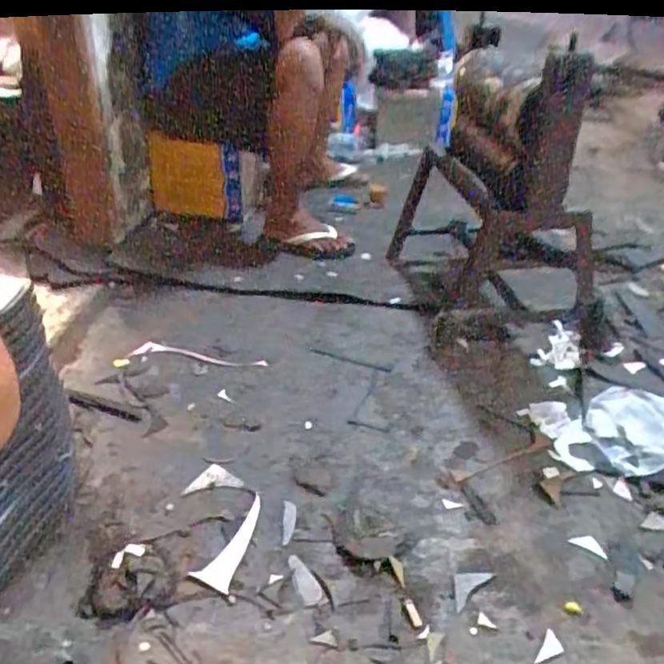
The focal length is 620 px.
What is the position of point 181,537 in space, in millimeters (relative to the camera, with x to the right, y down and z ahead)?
(-195, 265, 796)

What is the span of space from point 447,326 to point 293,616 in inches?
24.91

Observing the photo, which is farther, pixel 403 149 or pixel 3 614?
pixel 403 149

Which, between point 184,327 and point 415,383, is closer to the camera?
point 415,383

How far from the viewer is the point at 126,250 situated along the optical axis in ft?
5.43

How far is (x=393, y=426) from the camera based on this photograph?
39.71 inches

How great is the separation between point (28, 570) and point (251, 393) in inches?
17.46

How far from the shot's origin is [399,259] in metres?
1.39

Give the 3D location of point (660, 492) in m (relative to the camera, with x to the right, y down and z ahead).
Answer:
(0.464, 0.227, 0.871)

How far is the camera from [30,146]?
1.79 meters

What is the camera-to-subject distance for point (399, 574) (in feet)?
2.52

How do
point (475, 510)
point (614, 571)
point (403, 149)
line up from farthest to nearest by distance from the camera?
1. point (403, 149)
2. point (475, 510)
3. point (614, 571)

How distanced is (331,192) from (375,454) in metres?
1.10

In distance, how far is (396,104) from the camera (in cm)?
220.4

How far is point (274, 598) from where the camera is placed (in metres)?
0.74

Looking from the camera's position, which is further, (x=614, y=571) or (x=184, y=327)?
(x=184, y=327)

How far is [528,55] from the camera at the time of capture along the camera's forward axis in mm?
1113

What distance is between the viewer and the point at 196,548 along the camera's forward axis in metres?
0.78

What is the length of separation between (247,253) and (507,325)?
78.9 centimetres

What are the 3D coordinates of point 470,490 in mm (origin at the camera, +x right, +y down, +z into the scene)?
(199, 227, 885)

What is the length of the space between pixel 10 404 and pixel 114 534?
1.383 ft

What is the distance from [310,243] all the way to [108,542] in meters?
0.91

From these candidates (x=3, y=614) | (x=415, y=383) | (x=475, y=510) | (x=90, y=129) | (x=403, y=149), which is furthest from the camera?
(x=403, y=149)
